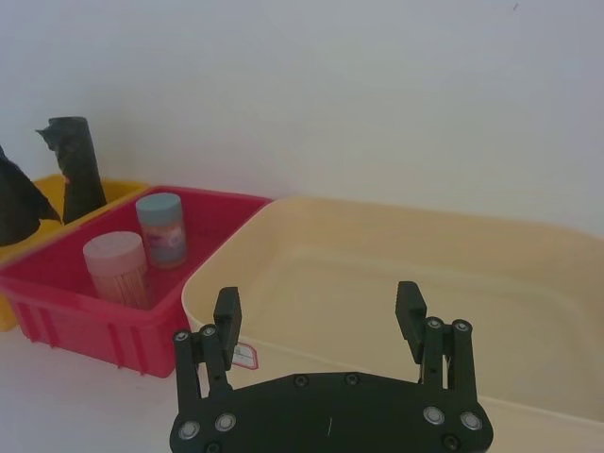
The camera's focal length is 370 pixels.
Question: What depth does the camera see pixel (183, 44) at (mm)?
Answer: 421 millimeters.

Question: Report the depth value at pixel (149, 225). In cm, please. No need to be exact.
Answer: 41 centimeters.

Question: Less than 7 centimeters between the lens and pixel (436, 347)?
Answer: No.

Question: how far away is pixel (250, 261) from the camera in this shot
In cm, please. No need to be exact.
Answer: 39 centimeters.

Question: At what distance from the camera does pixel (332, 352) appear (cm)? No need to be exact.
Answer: 34 centimeters.

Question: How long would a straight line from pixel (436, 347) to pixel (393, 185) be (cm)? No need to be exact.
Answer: 30 centimeters.

